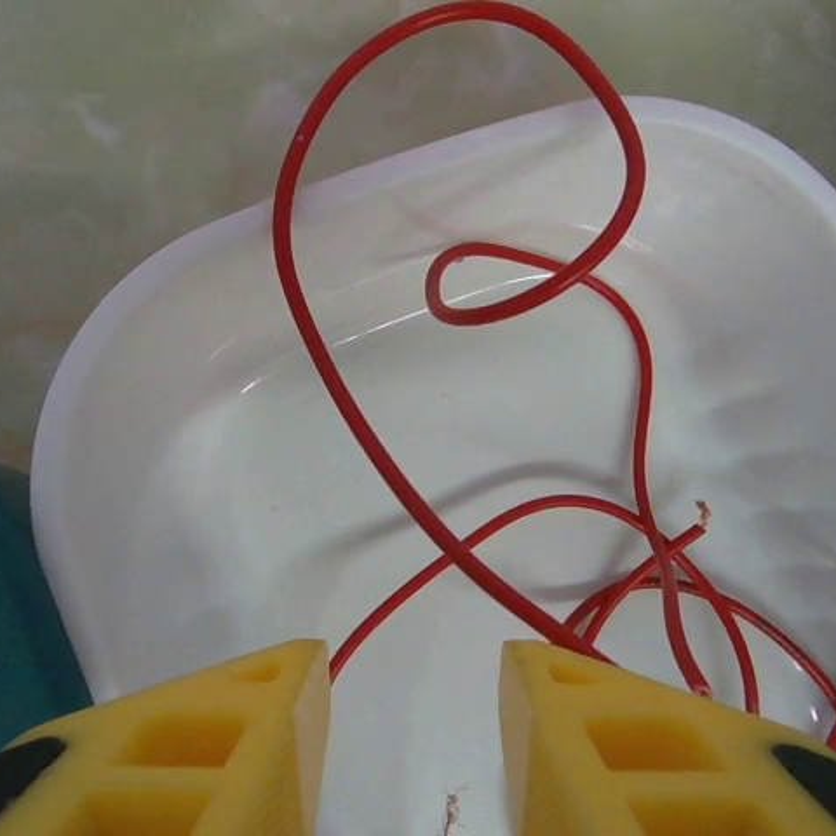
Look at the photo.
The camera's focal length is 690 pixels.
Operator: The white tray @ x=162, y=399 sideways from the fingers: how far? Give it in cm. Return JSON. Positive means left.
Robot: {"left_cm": 5.3}
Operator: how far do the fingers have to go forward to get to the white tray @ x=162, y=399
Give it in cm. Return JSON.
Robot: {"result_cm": 5.7}
